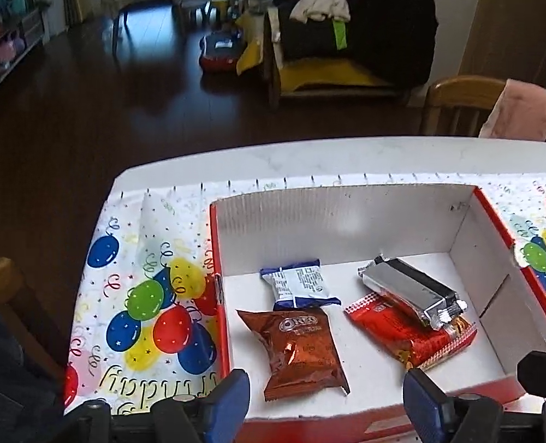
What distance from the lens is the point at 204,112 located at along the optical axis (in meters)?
2.188

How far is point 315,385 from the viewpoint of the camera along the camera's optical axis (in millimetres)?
335

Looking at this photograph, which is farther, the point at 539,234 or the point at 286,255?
the point at 539,234

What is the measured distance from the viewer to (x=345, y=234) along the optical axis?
16.94 inches

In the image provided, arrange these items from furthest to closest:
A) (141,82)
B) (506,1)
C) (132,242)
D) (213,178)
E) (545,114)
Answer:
(141,82) → (506,1) → (545,114) → (213,178) → (132,242)

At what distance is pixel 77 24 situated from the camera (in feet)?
12.675

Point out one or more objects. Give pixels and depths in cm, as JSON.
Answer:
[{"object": "brown Oreo packet", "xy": [299, 353], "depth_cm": 32.7}, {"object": "red packet", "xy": [408, 334], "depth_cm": 35.3}, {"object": "silver packet", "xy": [408, 293], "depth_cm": 37.1}, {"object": "red-edged white cardboard box", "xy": [348, 211], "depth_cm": 41.1}]

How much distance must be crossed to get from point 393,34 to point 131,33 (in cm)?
264.4

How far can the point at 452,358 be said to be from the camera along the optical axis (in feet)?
1.201

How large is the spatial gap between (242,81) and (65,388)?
2.360 m

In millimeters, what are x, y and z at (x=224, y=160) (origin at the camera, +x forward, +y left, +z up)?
(606, 73, 91)

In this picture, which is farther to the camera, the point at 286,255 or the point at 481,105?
the point at 481,105

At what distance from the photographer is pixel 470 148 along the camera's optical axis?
0.651m

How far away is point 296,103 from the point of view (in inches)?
87.43

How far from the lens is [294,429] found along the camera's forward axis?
24.2 cm

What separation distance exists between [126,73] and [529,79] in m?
2.801

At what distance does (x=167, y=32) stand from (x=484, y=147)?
3383mm

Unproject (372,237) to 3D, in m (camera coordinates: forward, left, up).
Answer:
(0.439, -0.108, -0.016)
